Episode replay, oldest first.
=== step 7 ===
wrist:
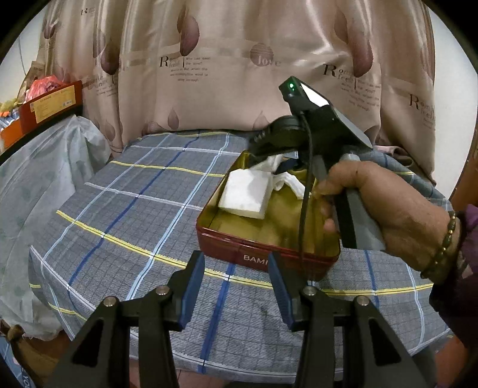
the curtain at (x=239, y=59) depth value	37.9 centimetres
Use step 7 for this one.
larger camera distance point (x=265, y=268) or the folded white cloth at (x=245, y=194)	the folded white cloth at (x=245, y=194)
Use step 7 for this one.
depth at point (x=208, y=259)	23.1 centimetres
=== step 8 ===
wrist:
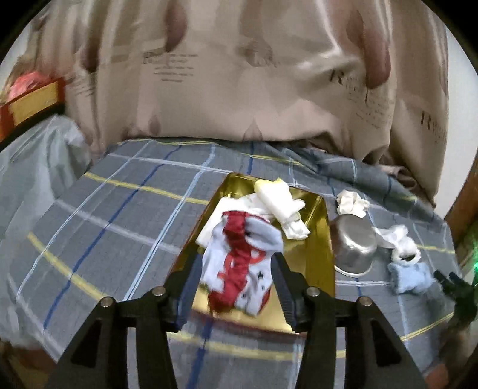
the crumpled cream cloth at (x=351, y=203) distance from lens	33.4 centimetres
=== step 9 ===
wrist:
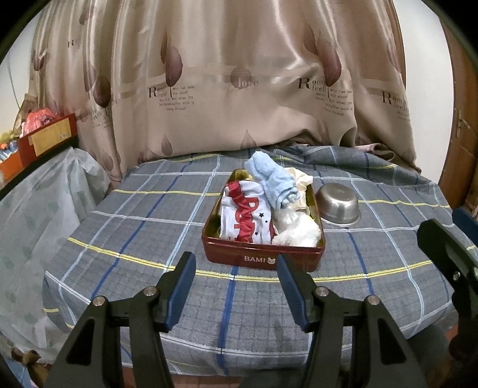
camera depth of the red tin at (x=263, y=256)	24.5 centimetres
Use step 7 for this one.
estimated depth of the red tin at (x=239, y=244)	20.4 centimetres
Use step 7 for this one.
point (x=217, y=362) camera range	13.2 centimetres
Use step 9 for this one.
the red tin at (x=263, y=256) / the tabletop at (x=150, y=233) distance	22.4 centimetres
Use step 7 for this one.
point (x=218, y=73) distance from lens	39.7 centimetres
